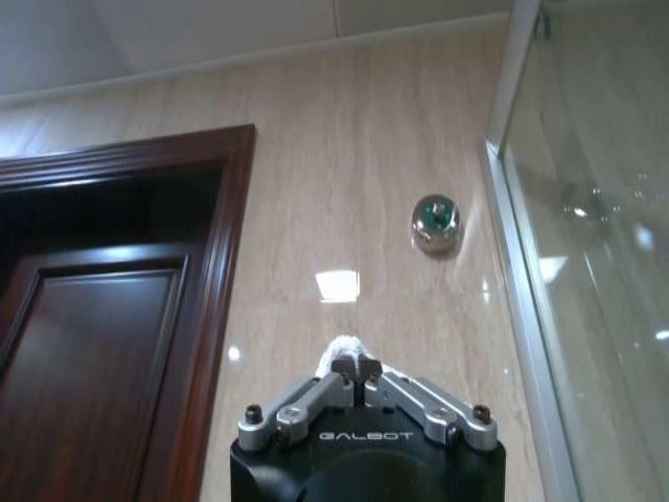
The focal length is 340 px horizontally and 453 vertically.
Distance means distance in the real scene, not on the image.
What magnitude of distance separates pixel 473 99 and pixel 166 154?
2.306 feet

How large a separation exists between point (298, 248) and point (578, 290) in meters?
0.449

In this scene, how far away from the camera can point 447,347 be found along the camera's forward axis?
0.518m

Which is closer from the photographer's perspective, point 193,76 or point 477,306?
point 477,306

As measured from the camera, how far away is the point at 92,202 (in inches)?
33.62

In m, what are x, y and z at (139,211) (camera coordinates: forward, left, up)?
(0.849, 0.494, 0.083)

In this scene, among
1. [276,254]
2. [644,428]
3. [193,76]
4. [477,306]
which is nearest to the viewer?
[644,428]

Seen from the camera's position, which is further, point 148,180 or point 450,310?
point 148,180

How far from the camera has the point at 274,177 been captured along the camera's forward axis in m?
0.734

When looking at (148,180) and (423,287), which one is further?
(148,180)

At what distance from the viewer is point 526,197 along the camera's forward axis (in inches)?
21.73

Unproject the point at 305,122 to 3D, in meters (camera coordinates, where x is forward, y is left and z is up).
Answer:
(0.785, 0.071, 0.231)

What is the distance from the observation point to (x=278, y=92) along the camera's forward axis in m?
0.850

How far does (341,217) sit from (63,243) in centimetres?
76.2

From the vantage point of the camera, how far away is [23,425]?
70.3 centimetres

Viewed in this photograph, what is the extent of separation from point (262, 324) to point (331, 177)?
0.871 feet

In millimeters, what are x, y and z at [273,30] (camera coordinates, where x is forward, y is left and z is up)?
(864, 161, 431)

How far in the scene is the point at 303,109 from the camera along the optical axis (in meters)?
0.807

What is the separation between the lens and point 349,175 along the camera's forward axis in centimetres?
69.6

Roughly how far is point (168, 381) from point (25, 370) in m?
0.363

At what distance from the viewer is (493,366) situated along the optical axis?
19.45 inches

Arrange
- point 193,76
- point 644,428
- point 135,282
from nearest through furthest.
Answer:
point 644,428
point 135,282
point 193,76

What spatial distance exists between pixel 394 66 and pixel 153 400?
758 mm
